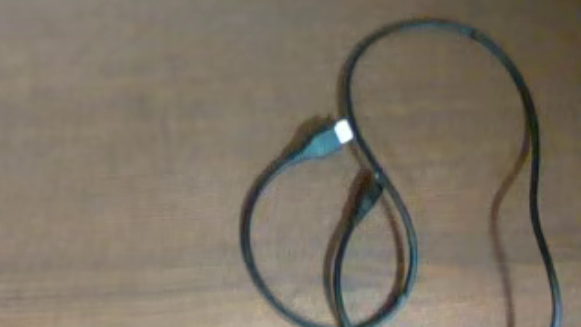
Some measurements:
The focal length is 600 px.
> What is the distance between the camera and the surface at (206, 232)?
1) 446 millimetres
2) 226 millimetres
1
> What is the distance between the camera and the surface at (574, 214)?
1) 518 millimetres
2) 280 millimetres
1
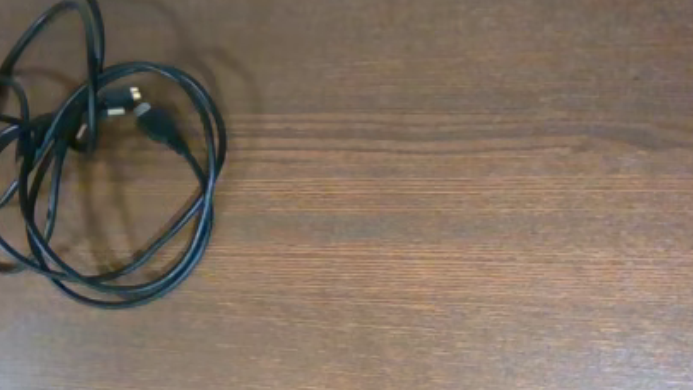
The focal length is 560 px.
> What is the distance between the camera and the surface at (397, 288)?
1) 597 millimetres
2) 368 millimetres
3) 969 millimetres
2
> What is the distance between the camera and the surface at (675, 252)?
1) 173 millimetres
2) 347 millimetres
2
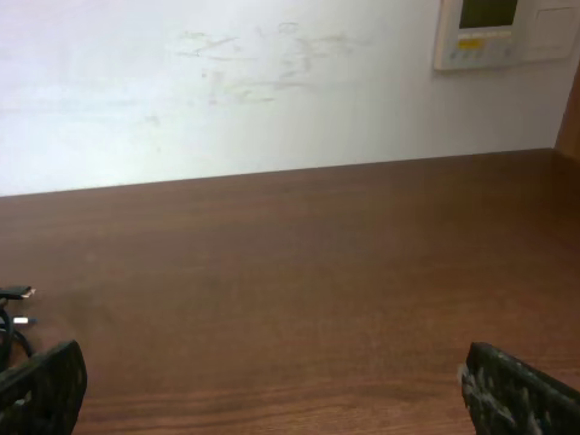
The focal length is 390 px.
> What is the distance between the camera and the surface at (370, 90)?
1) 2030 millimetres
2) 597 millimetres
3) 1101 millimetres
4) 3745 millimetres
2
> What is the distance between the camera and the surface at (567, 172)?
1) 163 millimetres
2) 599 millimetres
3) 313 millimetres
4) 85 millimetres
2
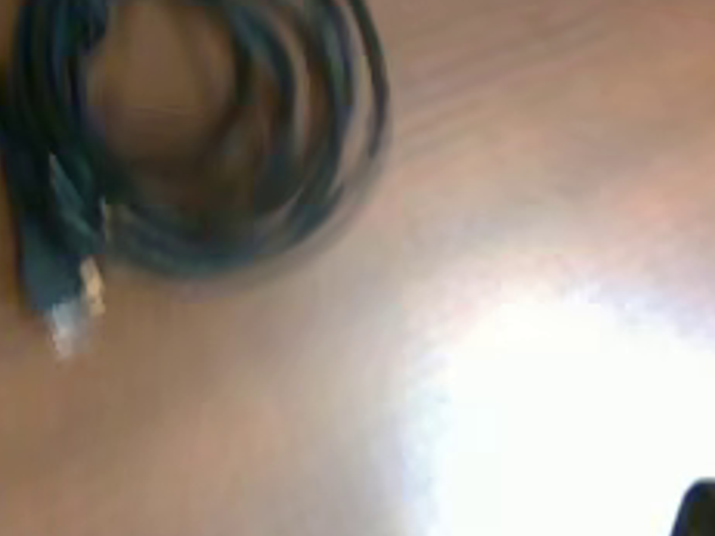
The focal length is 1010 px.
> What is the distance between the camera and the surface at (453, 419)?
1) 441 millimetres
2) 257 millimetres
1
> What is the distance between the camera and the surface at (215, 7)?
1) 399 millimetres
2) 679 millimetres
1
